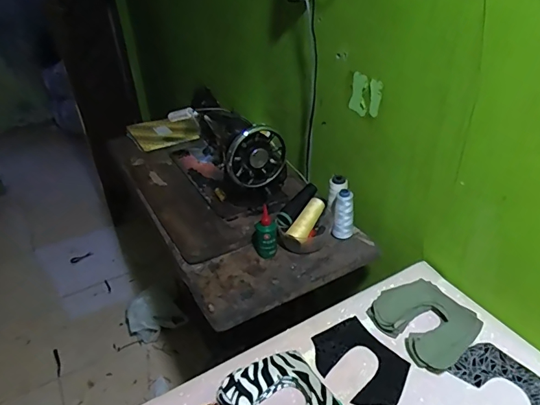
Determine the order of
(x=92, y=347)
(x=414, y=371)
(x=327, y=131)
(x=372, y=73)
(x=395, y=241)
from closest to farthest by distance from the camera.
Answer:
(x=414, y=371) → (x=372, y=73) → (x=395, y=241) → (x=327, y=131) → (x=92, y=347)

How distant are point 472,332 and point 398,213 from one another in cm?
28.5

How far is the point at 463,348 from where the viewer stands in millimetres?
678

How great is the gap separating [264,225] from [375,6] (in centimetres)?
45.7

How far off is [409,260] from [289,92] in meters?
0.515

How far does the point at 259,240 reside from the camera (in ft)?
2.871

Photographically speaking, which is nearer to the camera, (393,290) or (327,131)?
(393,290)

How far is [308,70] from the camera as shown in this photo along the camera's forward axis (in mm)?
972

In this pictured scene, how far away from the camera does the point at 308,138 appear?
1070 millimetres

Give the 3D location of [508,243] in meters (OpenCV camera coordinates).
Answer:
(0.381, 0.065, 0.672)

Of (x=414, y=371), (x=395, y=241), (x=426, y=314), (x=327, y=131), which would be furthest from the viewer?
(x=327, y=131)

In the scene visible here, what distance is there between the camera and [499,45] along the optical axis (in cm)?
58.1

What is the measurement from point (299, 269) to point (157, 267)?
43.47 inches

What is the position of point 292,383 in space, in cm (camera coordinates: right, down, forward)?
(3.5, 27.3, 65.4)

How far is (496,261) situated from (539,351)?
0.521ft

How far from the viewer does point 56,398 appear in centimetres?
143.6

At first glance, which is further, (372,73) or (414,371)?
(372,73)

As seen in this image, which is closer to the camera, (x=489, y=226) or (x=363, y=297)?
(x=489, y=226)

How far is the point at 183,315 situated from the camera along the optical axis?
61.65 inches

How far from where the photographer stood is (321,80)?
962 millimetres

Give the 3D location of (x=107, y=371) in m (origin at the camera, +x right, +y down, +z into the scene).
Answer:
(-0.552, 0.578, 1.517)

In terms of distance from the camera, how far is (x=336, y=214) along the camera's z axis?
2.976 feet

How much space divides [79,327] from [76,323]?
0.029 meters
